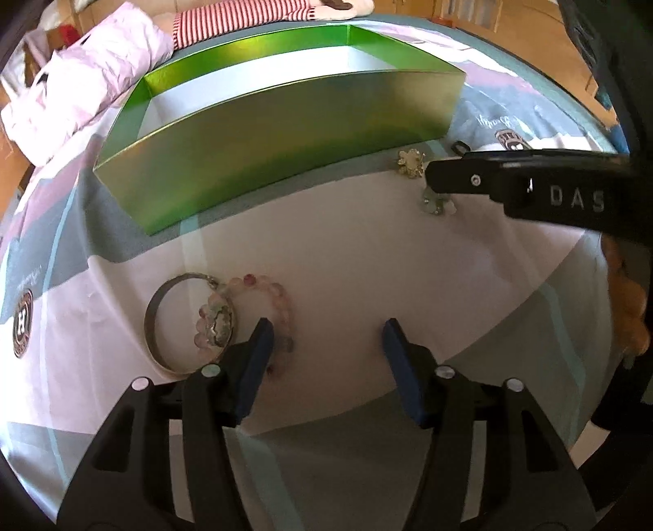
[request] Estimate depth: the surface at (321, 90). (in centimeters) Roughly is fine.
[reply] Maybe 12 centimeters.
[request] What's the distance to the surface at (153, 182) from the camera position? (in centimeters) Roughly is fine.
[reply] Roughly 12 centimeters.
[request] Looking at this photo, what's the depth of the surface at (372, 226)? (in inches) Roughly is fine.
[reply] Somewhere near 6 inches.
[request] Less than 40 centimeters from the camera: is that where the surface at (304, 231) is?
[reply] yes
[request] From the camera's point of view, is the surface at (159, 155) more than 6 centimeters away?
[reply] yes
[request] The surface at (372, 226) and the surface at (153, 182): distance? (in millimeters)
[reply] Best guess: 136 millimeters.
